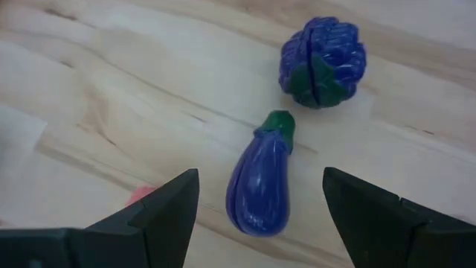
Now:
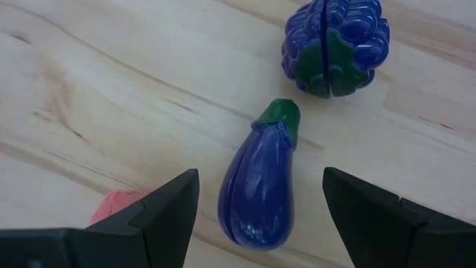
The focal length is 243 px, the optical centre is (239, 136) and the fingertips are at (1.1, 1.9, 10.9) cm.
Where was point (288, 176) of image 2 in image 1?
[283, 175]
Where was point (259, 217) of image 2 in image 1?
[259, 209]
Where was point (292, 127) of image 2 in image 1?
[288, 134]
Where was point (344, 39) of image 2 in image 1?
[326, 62]
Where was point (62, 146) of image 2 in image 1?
[98, 152]
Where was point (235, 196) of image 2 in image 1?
[239, 193]
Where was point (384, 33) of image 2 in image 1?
[361, 55]
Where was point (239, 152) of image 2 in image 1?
[243, 156]
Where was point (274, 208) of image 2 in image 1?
[273, 201]
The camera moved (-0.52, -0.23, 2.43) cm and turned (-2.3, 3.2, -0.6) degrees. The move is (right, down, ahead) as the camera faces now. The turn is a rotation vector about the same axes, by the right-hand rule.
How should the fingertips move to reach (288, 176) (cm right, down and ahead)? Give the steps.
Same point in image 1: (283, 175)
Lens distortion: small
Corrected for the turn = (283, 175) rotated by (2.3, -3.2, 0.6) degrees = (269, 165)
Shift in x = 269 - 288 = -19 px
Pixels from centre = 269 - 239 = 30 px
Depth = (focal length * move right - pixels from centre * move ahead) / shift = (243 * (-0.52) - 30 * 2.43) / (-19) = (-126.36 - 72.9) / (-19) = -199.26 / (-19) = 10.5 cm
Right of the camera = (x - centre x) * depth / focal length = (288 - 239) * 10.5 / 243 = 2.1 cm
Down from the camera = (y - centre y) * depth / focal length = (176 - 136) * 10.5 / 243 = 1.7 cm
Offset = (right, down, depth) - fingertips = (2.1, 1.7, 10.5) - (1.1, 1.9, 10.9) = (1.0, -0.2, -0.4) cm
Between the fingers? yes
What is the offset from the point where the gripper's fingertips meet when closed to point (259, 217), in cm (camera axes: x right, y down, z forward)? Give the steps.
Same point in image 1: (259, 209)
Lens distortion: small
Corrected for the turn = (259, 209) rotated by (2.3, -3.2, 0.6) degrees = (245, 198)
Shift in y = 198 - 217 = -19 px
Pixels from centre = 198 - 136 = 62 px
Depth = (focal length * move down - pixels from centre * move ahead) / shift = (243 * (-0.23) - 62 * 2.43) / (-19) = (-55.89 - 150.66) / (-19) = -206.55 / (-19) = 10.9 cm
Right of the camera = (x - centre x) * depth / focal length = (259 - 239) * 10.9 / 243 = 0.9 cm
Down from the camera = (y - centre y) * depth / focal length = (217 - 136) * 10.9 / 243 = 3.6 cm
Offset = (right, down, depth) - fingertips = (0.9, 3.6, 10.9) - (1.1, 1.9, 10.9) = (-0.2, 1.7, 0.0) cm
Between the fingers? maybe
